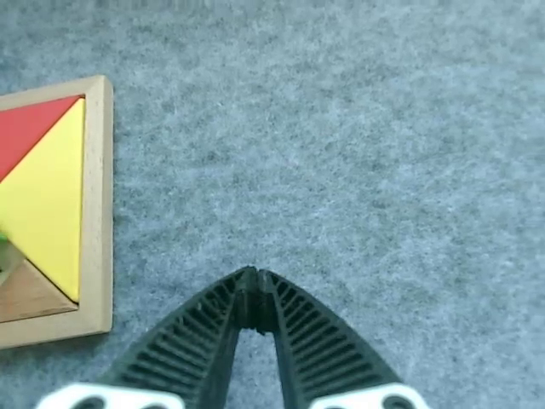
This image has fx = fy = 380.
the point at (503, 75) to the point at (444, 302) depth separation (centimetres): 2.4
the point at (227, 319)–the point at (22, 229) distance (centimetres): 11.6
depth reading for the point at (462, 201) (centimetres): 15.3
